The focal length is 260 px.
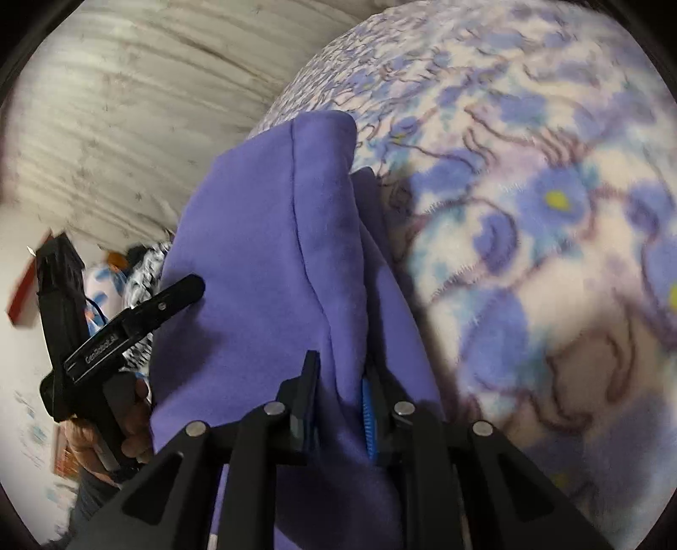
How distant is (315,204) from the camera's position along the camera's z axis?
0.12m

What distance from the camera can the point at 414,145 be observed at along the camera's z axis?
0.603 ft

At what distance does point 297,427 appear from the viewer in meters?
0.07

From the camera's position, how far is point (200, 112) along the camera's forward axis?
36.15 inches

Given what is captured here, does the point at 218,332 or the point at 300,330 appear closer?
the point at 300,330

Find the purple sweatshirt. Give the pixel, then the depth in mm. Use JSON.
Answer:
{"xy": [271, 253], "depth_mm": 139}

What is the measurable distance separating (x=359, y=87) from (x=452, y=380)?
0.42 m

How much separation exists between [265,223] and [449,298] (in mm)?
110

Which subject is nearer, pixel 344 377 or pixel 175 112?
pixel 344 377

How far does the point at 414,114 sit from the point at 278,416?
0.26 m

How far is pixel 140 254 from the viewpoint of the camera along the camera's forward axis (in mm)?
1112

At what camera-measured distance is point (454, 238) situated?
13.1cm

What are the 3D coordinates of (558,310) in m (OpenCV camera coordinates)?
(0.088, 0.008, 0.077)

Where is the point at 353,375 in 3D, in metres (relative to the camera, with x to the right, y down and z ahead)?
(0.005, 0.033, 0.098)

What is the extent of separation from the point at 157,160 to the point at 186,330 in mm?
1473

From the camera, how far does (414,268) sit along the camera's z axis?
14.6cm

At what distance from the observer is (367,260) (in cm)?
13.2

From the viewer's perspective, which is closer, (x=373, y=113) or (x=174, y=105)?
(x=373, y=113)
